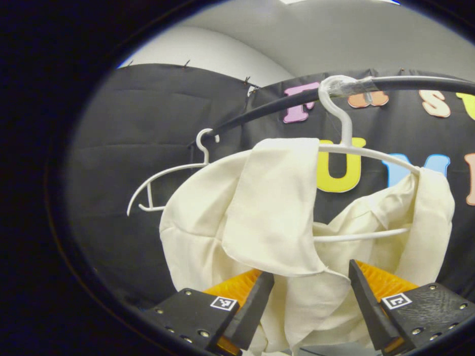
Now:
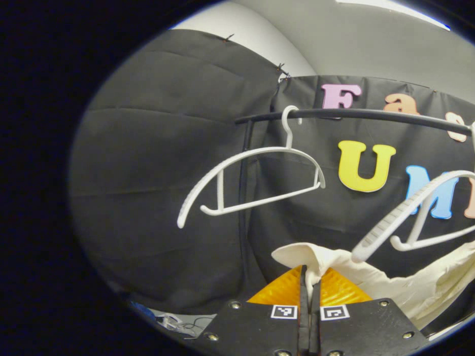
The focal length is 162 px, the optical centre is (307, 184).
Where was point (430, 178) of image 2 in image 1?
[413, 165]
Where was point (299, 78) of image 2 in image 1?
[265, 88]
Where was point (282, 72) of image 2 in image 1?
[250, 85]
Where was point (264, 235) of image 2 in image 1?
hidden
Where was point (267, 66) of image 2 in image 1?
[232, 82]
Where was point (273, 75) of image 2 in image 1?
[240, 90]
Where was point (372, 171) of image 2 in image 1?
[344, 168]
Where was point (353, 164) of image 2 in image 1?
[323, 164]
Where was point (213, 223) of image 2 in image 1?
hidden
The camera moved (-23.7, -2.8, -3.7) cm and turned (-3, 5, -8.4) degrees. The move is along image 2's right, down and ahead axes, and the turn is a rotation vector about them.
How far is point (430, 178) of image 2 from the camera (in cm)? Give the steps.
In image 1: (413, 165)
Lens distortion: too large to triangulate
Depth by eye ≈ 74.2 cm
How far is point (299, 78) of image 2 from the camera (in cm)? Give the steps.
In image 1: (265, 88)
Lens distortion: too large to triangulate
Depth by eye ≈ 105.4 cm
